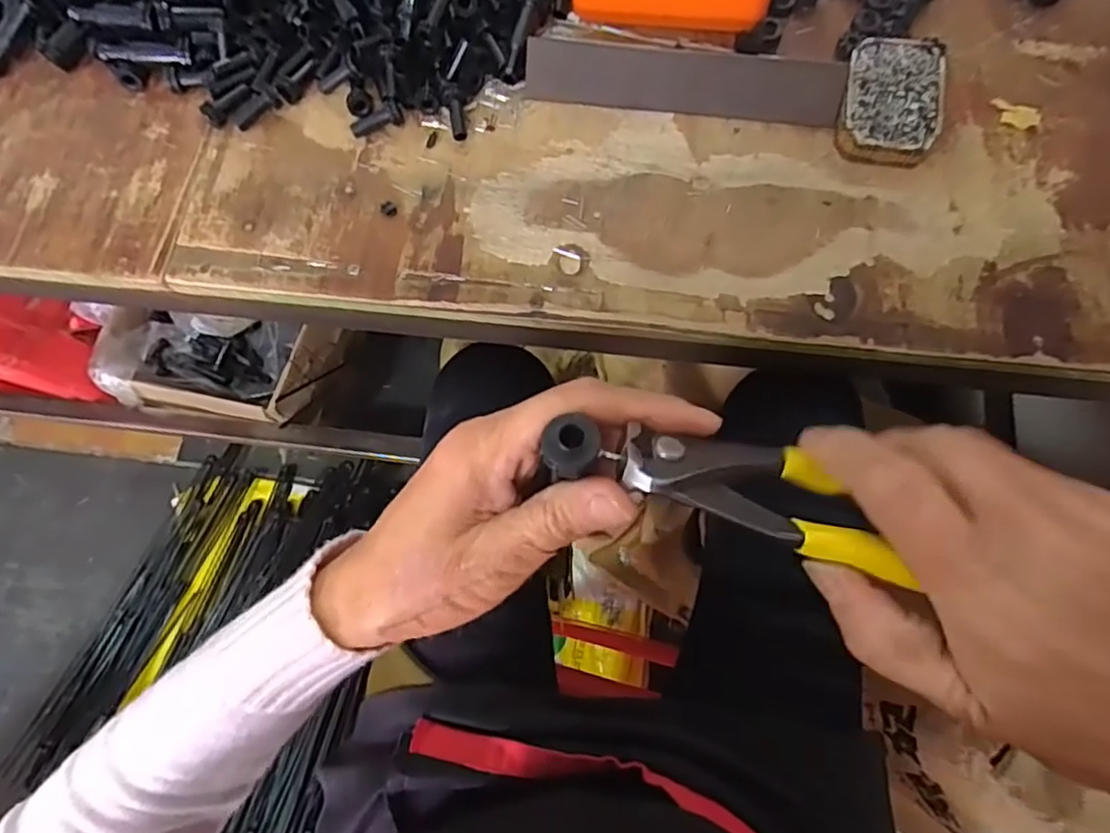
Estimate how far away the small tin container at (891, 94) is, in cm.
42.7
